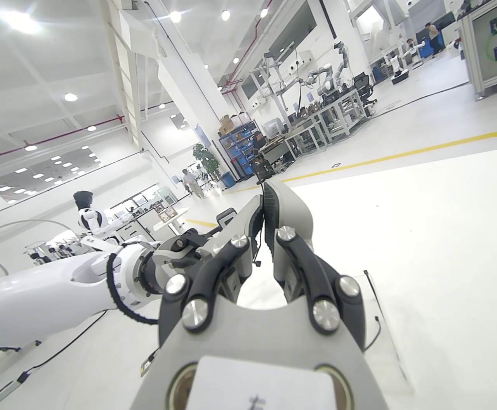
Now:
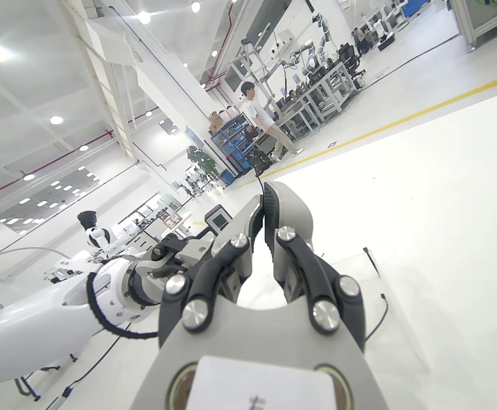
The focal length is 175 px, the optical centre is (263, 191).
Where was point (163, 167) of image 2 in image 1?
[166, 159]
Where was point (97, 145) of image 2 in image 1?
[105, 128]
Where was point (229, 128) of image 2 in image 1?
[238, 133]
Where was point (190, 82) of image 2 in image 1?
[208, 83]
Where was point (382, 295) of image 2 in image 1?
[376, 317]
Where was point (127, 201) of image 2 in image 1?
[124, 188]
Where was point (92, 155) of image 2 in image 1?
[98, 136]
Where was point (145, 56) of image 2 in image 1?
[169, 52]
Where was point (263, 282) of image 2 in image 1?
[259, 290]
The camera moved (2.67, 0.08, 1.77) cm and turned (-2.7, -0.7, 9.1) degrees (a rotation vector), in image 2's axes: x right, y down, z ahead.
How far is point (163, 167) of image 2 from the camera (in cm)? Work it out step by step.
Same point in image 1: (166, 159)
Lens distortion: small
Corrected for the turn = (166, 159) rotated by (2.7, 0.7, -9.1) degrees = (164, 166)
Shift in x = 164 - 163 = 1 px, too small to triangulate
Depth by eye ≈ 619.3 cm
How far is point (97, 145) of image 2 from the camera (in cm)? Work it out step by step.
Same point in image 1: (105, 128)
Lens distortion: small
Corrected for the turn = (105, 128) rotated by (2.7, 0.7, -9.1) degrees = (98, 145)
Shift in x = 98 - 97 = 1 px, too small to triangulate
Depth by eye ≈ 606.9 cm
